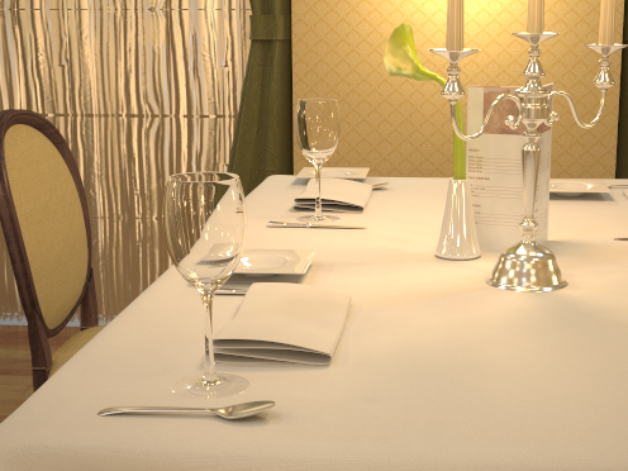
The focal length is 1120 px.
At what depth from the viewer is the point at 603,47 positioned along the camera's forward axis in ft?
5.47

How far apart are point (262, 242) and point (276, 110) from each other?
1.92m

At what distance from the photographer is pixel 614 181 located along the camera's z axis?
103 inches

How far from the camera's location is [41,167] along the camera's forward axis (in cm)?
233

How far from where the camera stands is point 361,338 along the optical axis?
1385mm

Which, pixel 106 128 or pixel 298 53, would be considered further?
pixel 106 128

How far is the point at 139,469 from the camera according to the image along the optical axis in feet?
3.41

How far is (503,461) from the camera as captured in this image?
101cm

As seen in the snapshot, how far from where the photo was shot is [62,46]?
405 cm

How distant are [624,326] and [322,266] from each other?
1.72ft

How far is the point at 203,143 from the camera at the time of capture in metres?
4.05

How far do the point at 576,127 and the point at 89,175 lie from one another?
1742 millimetres

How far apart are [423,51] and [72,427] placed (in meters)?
2.80

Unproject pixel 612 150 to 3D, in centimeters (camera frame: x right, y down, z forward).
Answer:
(99, -28, 370)

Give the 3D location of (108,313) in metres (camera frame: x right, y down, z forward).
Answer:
(-0.76, 0.29, 4.21)

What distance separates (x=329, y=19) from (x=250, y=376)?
2634 mm

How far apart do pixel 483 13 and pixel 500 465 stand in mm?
2843

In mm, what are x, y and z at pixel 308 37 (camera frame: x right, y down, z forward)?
(-18, -657, 3750)

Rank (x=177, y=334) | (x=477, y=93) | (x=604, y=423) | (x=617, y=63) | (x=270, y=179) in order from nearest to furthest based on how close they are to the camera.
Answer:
(x=604, y=423) < (x=177, y=334) < (x=477, y=93) < (x=270, y=179) < (x=617, y=63)

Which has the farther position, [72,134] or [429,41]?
[72,134]

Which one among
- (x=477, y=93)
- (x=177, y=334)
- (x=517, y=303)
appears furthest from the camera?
(x=477, y=93)

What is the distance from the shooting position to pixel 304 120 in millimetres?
2098

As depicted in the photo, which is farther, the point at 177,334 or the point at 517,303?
the point at 517,303
